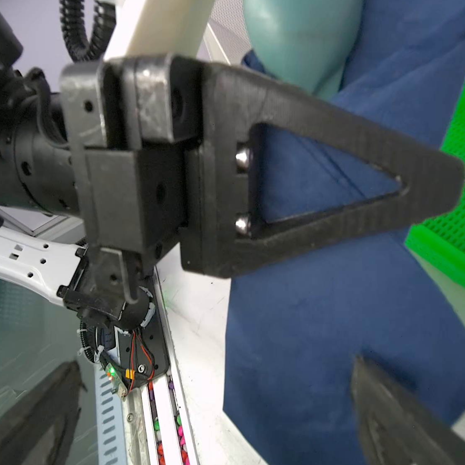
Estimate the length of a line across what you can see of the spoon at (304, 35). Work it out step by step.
Actual size ≈ 3.4 cm
Opposite edges: (248, 35), (357, 35)
Size in pixels = 357 − 248 = 109 px
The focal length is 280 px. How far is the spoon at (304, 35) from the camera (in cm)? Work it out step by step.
Distance from the camera = focal length × actual size / size in pixels = 280 × 3.4 / 109 = 8.7 cm
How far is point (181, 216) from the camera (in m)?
0.094
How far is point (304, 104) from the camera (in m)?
0.081
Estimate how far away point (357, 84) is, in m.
0.087
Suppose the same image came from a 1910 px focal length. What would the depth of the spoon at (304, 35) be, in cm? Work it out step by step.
Distance from the camera = focal length × actual size / size in pixels = 1910 × 3.4 / 109 = 59.6 cm
